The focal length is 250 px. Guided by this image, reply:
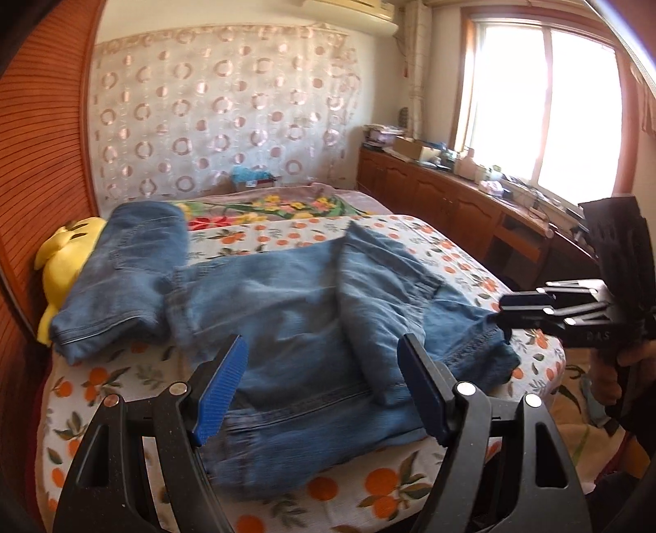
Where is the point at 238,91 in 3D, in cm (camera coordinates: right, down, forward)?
(-63.6, -139.9, 147.5)

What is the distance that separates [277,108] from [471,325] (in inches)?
81.28

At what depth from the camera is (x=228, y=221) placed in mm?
1069

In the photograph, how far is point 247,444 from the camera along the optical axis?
12.2 cm

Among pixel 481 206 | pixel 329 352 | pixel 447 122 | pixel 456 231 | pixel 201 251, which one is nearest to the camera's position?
pixel 329 352

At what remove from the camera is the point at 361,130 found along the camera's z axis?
2.04 metres

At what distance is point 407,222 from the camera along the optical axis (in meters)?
0.54

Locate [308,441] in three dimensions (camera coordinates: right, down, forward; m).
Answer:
(-0.008, 0.098, 0.127)

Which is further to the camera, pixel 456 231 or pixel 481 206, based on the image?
pixel 456 231

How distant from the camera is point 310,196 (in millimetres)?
1397

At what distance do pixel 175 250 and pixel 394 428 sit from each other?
314 mm

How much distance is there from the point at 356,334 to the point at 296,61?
2.19 metres

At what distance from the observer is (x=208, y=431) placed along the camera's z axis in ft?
0.21

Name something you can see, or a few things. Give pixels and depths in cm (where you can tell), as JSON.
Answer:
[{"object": "low cabinet", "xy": [451, 205], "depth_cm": 141.7}, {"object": "yellow plush toy", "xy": [62, 254]}]

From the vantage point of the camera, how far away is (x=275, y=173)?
1.99 m

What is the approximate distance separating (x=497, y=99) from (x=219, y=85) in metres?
2.11

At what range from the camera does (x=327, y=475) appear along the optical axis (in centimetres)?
14.2

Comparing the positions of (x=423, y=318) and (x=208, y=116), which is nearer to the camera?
(x=423, y=318)
